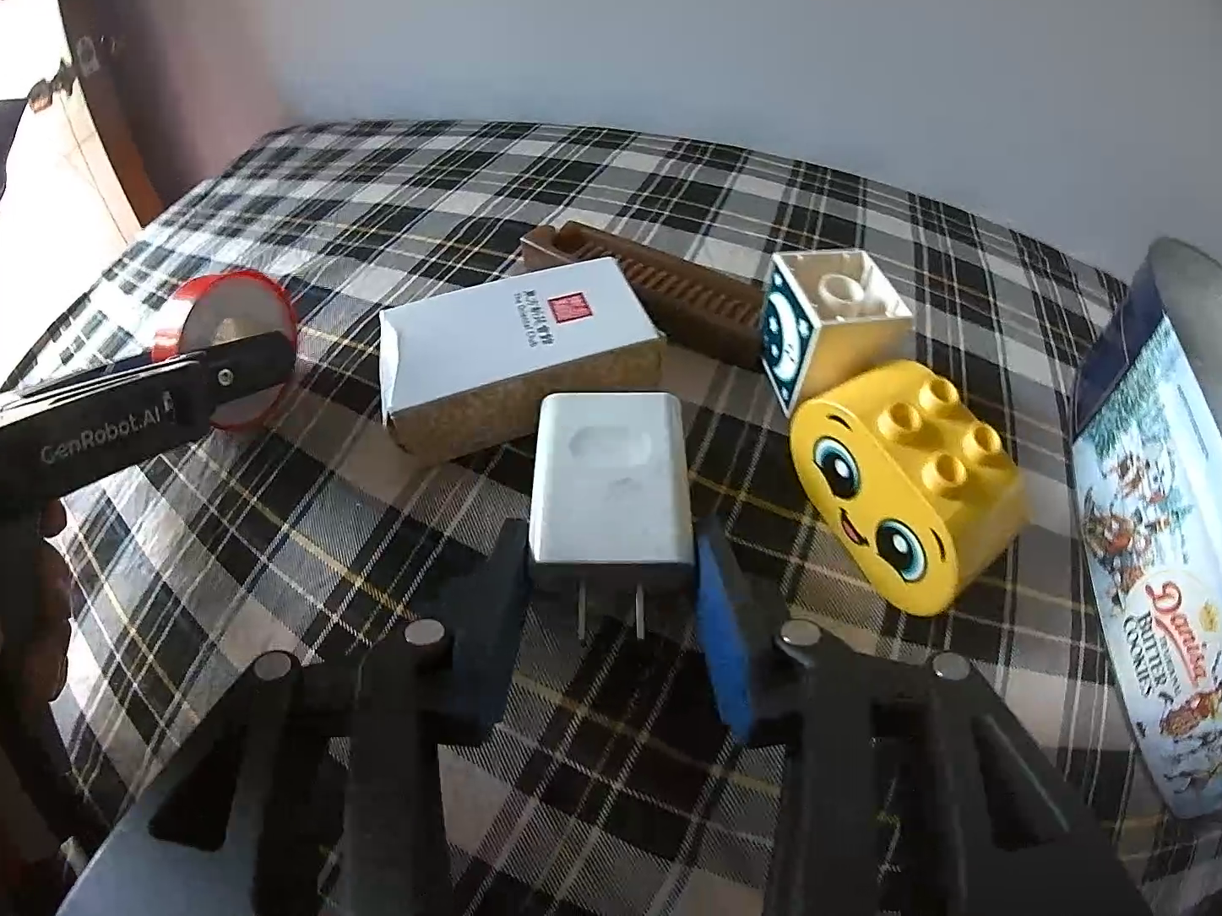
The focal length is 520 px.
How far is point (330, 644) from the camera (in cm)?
11.1
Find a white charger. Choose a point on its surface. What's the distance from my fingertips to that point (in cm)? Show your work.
Where the fingertips would meet: pixel (611, 542), depth ≈ 12.9 cm
White charger: pixel (611, 490), depth ≈ 11.2 cm
Forward = object depth - fingertip depth = 11.2 - 12.9 = -1.7 cm
Right of the fingertips ≈ 0.0 cm
Down from the fingertips ≈ -1.6 cm
Distance = sqrt(forward^2 + right^2 + down^2) = sqrt((-1.7)^2 + 0.0^2 + (-1.6)^2) = 2.3 cm
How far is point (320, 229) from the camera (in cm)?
24.5
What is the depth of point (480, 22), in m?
0.275
